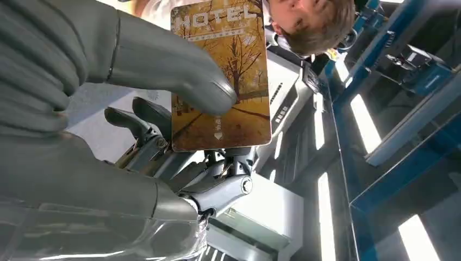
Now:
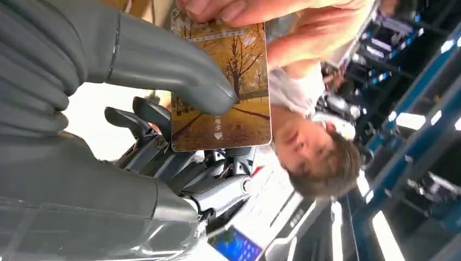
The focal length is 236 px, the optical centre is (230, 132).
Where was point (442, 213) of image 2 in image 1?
[414, 81]
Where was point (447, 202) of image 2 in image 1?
[420, 68]
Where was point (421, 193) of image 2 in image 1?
[398, 64]
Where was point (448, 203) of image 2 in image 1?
[421, 70]
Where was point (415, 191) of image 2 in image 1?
[393, 62]
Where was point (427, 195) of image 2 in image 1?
[403, 65]
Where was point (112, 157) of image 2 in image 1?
hidden
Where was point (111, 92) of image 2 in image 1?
out of view
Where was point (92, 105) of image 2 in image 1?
out of view
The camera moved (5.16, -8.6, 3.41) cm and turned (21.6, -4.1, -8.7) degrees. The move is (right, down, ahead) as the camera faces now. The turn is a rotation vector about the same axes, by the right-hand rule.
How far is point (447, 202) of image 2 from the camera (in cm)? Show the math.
Match in image 1: (420, 68)
Lens distortion: small
Corrected for the turn = (420, 68) rotated by (-21.6, 4.1, 8.7) degrees = (449, 190)
Disparity in y = 190 − 202 = -12 px
Pixels from centre = 190 − 132 = 58 px
Depth = (focal length × move down − pixels from centre × move ahead) / disparity = (236 × (-8.6) − 58 × 3.41) / (-12) = (-2029.6 − 197.78) / (-12) = -2227.38 / (-12) = 185.6 cm
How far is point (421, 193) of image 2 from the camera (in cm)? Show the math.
Match in image 1: (398, 64)
Lens distortion: small
Corrected for the turn = (398, 64) rotated by (-21.6, 4.1, 8.7) degrees = (424, 182)
Disparity in y = 182 − 193 = -11 px
Pixels from centre = 182 − 132 = 50 px
Depth = (focal length × move down − pixels from centre × move ahead) / disparity = (236 × (-8.6) − 50 × 3.41) / (-11) = (-2029.6 − 170.5) / (-11) = -2200.1 / (-11) = 200.0 cm
